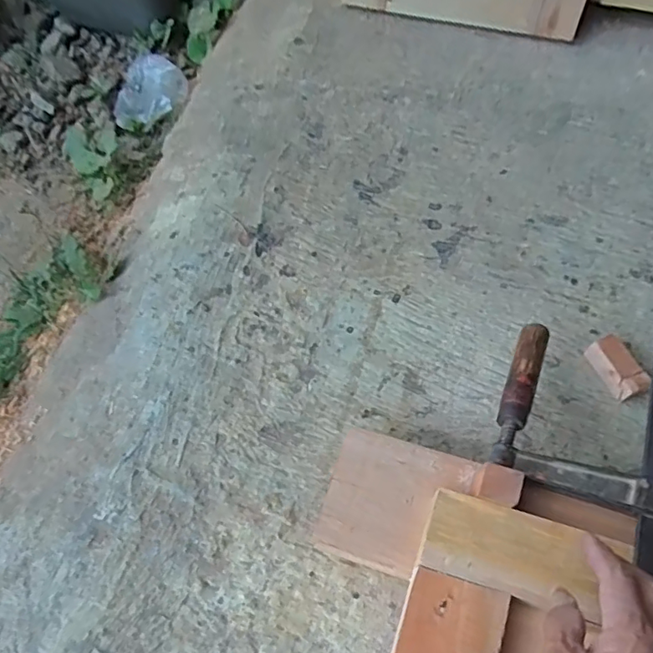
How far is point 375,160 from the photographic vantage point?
78.5 cm

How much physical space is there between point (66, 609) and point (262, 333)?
35.6 cm

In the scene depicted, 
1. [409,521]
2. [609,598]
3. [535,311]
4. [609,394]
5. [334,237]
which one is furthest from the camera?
[334,237]

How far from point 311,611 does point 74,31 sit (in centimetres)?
115.5

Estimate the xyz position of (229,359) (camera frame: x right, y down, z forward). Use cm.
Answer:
(-11.2, 4.3, 62.9)

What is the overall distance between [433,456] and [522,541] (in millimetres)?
111

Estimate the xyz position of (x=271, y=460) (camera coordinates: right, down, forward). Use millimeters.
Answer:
(-59, 146, 563)

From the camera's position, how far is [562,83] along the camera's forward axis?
0.851 metres

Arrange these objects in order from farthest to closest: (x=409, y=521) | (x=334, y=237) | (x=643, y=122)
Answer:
(x=643, y=122)
(x=334, y=237)
(x=409, y=521)

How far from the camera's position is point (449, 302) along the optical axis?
66.0 centimetres

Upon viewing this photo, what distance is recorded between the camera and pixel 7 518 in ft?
1.937

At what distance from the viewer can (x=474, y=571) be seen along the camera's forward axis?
1.350 ft

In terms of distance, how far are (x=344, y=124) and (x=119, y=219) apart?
362mm

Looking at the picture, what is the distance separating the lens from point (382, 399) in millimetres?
597

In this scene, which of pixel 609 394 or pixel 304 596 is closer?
pixel 304 596

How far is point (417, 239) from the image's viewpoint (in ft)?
2.334

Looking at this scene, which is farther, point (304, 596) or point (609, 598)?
point (304, 596)

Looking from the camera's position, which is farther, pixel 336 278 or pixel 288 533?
pixel 336 278

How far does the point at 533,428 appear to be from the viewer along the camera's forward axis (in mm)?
571

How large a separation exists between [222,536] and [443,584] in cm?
23.3

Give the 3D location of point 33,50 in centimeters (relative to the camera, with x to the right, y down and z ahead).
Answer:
(-56.2, -51.0, 117.0)

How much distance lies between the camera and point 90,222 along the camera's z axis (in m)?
0.884

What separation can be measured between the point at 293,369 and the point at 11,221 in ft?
1.861
